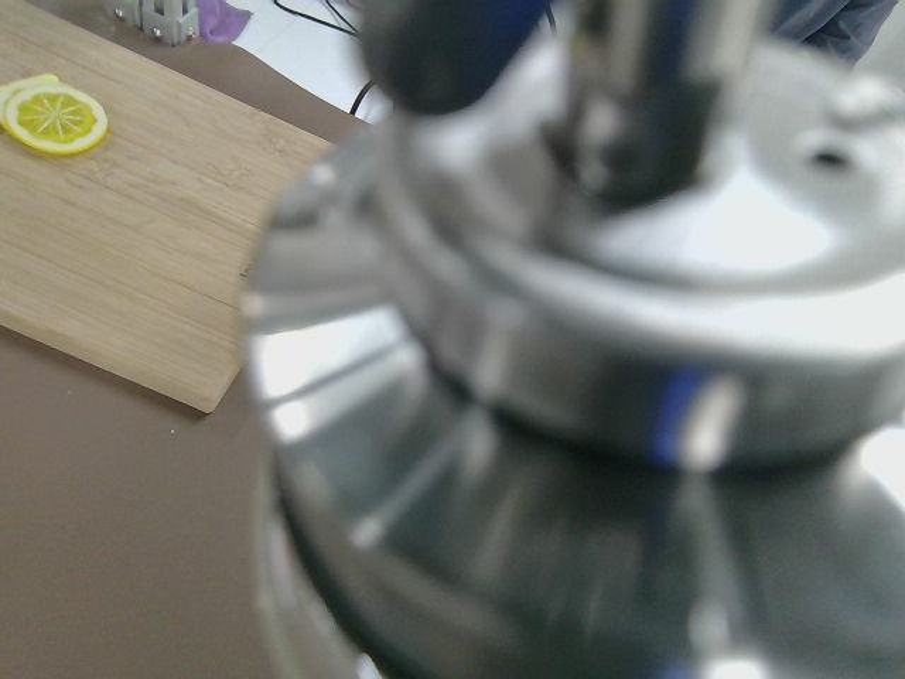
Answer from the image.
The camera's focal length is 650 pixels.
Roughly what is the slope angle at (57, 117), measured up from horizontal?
About 7 deg.
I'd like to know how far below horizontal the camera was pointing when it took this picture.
About 54 deg.
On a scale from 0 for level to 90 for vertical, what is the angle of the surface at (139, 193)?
About 1 deg.
